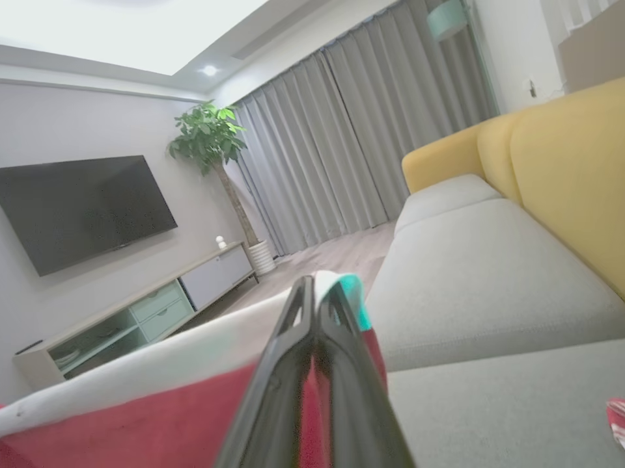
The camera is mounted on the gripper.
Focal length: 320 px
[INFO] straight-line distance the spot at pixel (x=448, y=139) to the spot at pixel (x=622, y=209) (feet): 7.9
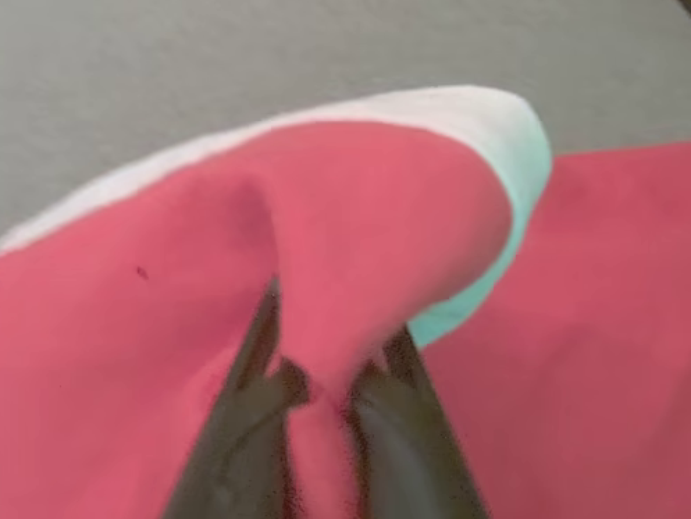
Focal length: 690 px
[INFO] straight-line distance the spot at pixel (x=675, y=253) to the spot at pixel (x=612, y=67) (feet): 0.3
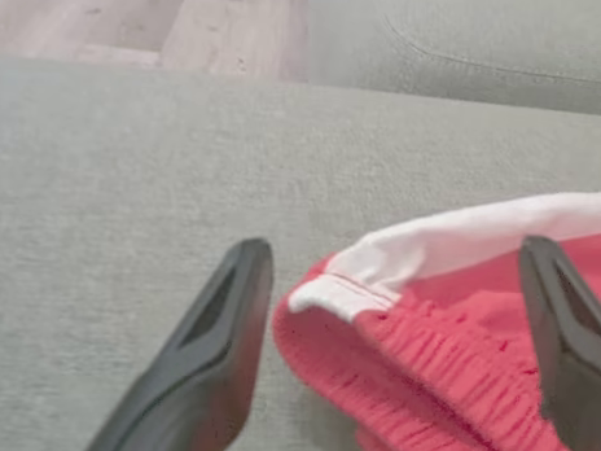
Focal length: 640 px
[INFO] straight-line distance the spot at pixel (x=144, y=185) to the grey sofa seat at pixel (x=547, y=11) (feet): 1.5
